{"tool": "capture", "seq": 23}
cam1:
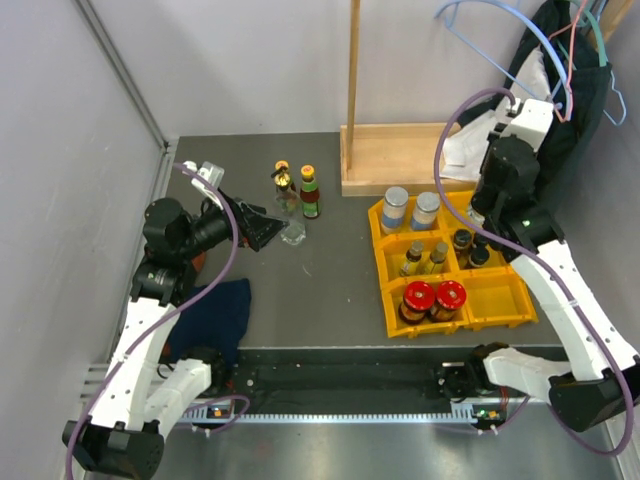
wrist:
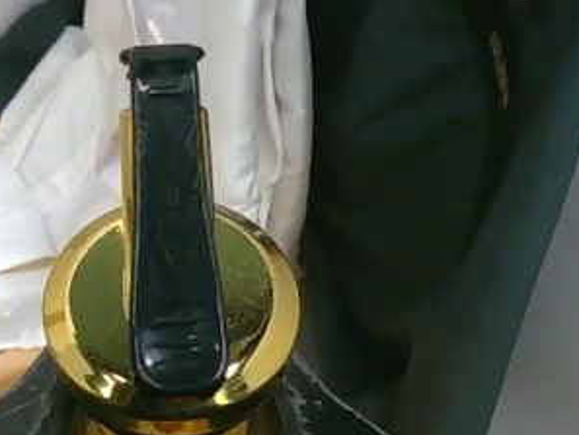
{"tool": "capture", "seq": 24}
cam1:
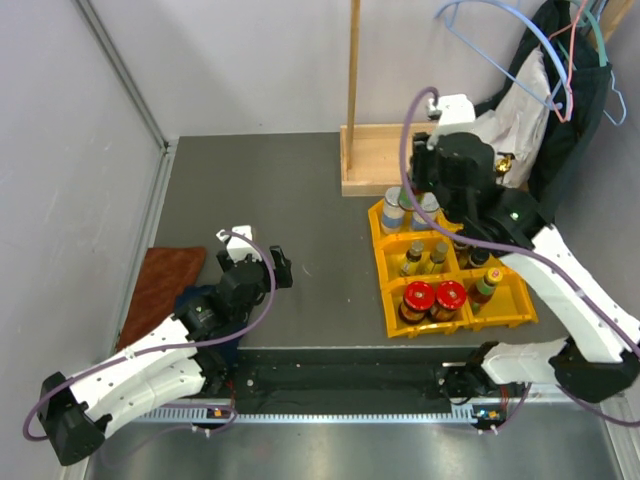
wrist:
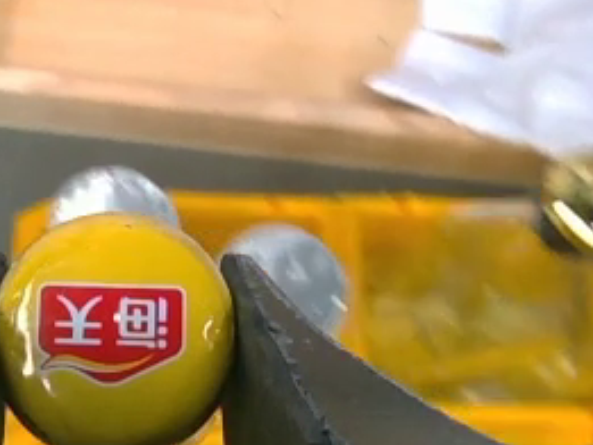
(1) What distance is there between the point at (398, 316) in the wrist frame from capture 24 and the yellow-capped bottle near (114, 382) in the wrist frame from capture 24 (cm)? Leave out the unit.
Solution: 41.2
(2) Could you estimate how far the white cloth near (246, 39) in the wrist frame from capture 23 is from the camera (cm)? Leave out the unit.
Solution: 28.1
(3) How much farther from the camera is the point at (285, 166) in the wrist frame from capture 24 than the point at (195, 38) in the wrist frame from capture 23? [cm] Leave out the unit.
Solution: 27.7
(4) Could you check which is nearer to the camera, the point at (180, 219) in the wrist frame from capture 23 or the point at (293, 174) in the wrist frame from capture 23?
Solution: point at (180, 219) in the wrist frame from capture 23
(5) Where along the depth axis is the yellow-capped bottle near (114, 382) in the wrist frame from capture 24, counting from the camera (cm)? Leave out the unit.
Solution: 11.3
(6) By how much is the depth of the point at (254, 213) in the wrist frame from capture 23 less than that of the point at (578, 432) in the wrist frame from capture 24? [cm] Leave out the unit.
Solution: 15.2
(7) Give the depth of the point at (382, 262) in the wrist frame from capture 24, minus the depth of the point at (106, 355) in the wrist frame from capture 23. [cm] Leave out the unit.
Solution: 41.8
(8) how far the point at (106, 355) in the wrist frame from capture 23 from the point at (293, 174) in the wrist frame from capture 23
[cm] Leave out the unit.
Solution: 25.7
